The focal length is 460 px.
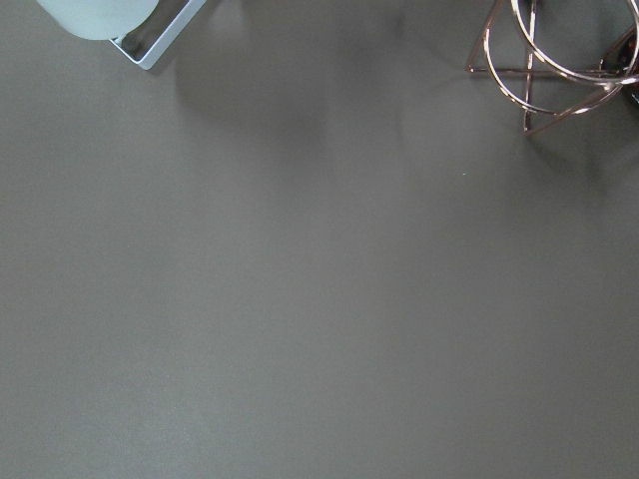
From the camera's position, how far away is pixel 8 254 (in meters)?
0.390

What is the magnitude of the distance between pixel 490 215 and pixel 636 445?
0.646ft

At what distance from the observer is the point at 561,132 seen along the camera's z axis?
1.095 feet

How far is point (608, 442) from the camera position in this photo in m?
0.336

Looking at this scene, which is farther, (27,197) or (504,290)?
(27,197)

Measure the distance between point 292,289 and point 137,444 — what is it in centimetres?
18.1

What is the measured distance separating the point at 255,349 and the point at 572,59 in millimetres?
318

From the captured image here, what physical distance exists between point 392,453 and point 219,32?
35.2 centimetres

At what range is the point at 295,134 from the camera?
35.8 centimetres

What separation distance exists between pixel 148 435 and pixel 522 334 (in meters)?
0.304

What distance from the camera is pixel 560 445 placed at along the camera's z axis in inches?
13.37

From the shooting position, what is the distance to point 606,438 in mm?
336

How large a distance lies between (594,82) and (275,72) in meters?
0.223

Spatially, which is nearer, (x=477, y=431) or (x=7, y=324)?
(x=477, y=431)

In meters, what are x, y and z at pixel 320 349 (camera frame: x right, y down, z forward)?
(0.001, 0.083, 0.359)

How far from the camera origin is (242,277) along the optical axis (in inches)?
14.39

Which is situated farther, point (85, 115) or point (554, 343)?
point (85, 115)

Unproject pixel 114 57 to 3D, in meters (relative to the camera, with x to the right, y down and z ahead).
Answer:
(-0.166, -0.149, 0.374)

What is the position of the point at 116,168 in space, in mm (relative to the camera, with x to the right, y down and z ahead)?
(-165, -60, 376)

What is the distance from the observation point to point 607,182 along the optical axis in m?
0.331

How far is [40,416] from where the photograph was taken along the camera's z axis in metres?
0.389
